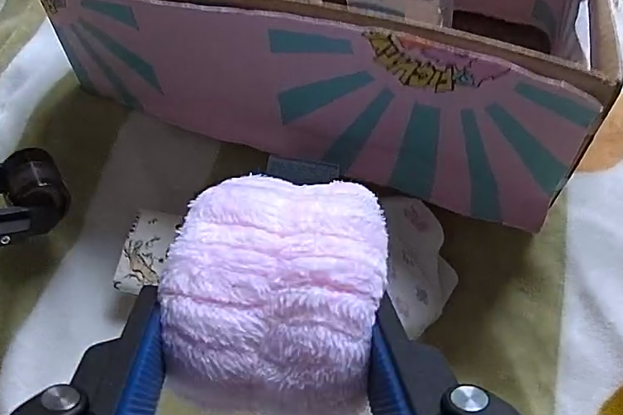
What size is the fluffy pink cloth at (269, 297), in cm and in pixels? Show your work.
Actual size ≈ 5.4 cm
Edge pixels: (250, 410), (290, 184)
Size in the image = sqrt((290 - 250)^2 + (410 - 184)^2) = 230 px
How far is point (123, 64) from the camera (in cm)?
29.4
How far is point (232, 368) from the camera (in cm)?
10.3
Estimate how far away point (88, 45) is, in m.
0.294
